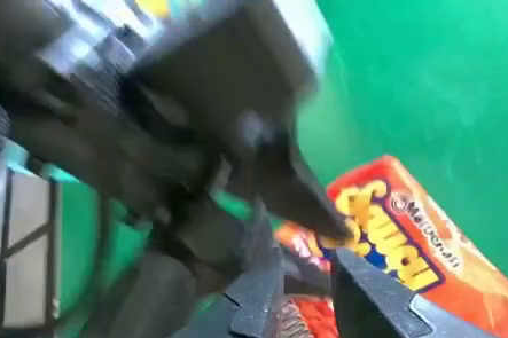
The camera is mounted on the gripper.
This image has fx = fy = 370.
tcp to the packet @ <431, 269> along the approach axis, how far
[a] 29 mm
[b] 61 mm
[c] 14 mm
b
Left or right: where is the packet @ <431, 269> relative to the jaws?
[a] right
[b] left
a
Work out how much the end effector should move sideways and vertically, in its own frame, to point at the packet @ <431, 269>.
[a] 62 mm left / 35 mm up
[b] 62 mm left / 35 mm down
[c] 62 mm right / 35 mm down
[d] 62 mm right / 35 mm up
c
